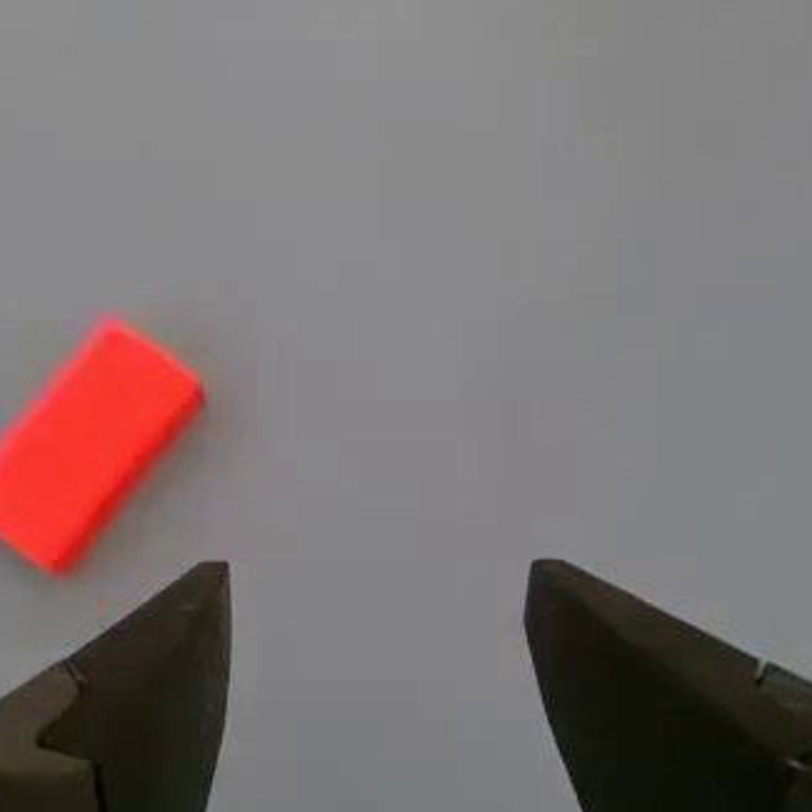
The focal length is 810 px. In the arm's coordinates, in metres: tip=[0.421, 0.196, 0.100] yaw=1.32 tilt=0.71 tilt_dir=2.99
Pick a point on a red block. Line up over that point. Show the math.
Red block: pixel (51, 483)
Where the gripper would land: (375, 665)
Gap right in the picture ≈ -0.081 m
Gap up in the picture ≈ 0.043 m
Picture right, in the arm's axes = (cos(yaw), sin(yaw)) = (cos(1.32), sin(1.32)) = (0.248, 0.969)
Picture up, in the arm's axes = (-sin(yaw), cos(yaw)) = (-0.969, 0.248)
Move = gap right · picture right + gap up · picture up = -0.081 · (0.248, 0.969) + 0.043 · (-0.969, 0.248) = (-0.062, -0.068) m
New position = tip + move = (0.421, 0.196) + (-0.062, -0.068) = (0.359, 0.128) m
Length of the move = √((-0.062)² + (-0.068)²) = 0.092 m
Lined up already (within 0.02 m)? 0.092 ≥ 0.02, so no
